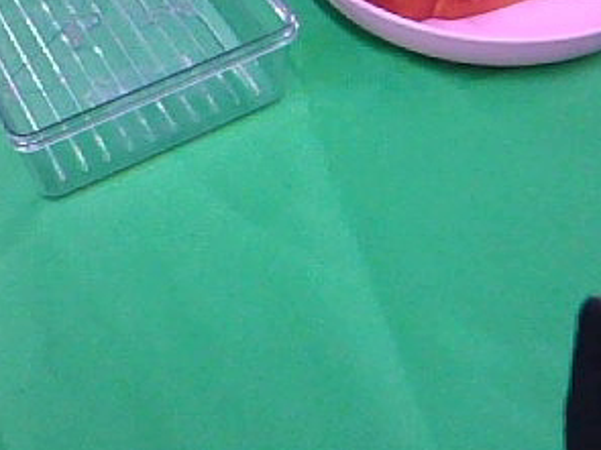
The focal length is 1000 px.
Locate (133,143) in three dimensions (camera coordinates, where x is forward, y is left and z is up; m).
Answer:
(0.436, 0.073, 0.035)

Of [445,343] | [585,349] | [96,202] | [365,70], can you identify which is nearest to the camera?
[585,349]

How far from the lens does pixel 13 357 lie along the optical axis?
393 mm

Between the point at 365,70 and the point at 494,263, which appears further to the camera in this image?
the point at 365,70

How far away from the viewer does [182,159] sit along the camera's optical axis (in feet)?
1.468

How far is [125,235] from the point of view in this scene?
1.393 feet

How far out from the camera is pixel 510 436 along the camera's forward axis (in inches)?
14.89

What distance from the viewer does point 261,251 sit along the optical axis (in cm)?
42.1

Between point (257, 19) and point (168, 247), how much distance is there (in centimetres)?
11.4

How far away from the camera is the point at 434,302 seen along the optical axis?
16.08 inches

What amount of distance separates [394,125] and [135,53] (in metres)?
0.131

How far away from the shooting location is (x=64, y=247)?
0.421 metres

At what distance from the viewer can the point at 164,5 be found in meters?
0.501

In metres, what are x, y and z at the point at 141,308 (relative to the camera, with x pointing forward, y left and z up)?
(0.406, 0.064, -0.033)

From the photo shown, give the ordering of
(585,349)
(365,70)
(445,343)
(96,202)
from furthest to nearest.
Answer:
(365,70), (96,202), (445,343), (585,349)

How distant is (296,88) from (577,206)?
13.7 cm

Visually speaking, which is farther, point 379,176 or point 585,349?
point 379,176

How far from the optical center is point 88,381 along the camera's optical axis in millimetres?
388

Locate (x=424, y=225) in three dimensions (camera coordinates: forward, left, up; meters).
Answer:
(0.429, -0.052, 0.000)

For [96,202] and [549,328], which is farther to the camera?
[96,202]

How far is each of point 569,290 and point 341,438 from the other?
111 mm

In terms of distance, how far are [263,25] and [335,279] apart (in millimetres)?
123

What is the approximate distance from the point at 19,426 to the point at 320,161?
6.57 inches
